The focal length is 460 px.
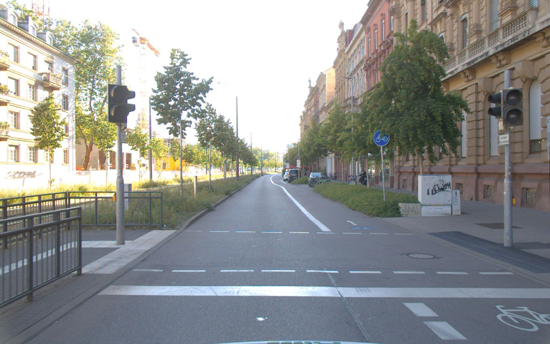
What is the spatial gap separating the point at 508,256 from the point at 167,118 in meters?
13.7

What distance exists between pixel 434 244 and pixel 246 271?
5043 mm

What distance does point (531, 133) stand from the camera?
18.8 meters

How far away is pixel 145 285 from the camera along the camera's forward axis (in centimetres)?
640

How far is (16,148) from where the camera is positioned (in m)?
46.5

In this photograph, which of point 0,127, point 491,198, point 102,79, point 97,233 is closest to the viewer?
point 97,233

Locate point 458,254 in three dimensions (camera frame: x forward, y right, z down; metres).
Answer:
(9.11, 3.52, 1.60)

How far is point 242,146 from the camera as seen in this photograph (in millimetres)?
58716

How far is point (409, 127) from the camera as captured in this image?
17.3m

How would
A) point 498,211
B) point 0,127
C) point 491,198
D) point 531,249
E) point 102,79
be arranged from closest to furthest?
point 531,249 → point 498,211 → point 491,198 → point 0,127 → point 102,79

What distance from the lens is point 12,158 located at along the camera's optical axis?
151ft

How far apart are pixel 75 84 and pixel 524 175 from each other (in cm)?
5614

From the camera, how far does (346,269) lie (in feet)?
24.5

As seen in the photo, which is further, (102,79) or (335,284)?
(102,79)

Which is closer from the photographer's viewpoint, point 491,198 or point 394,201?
point 394,201

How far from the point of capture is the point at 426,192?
56.0ft

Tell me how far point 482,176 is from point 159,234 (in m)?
17.2

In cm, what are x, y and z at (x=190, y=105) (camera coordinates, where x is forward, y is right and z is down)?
(1879, -363, -245)

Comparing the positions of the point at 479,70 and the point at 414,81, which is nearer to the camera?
the point at 414,81

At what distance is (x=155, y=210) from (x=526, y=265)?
10.1 m

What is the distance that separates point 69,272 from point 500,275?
20.7 ft

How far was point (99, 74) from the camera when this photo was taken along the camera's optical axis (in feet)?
218

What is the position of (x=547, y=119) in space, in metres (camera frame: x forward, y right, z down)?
(16.91, 9.79, -1.73)
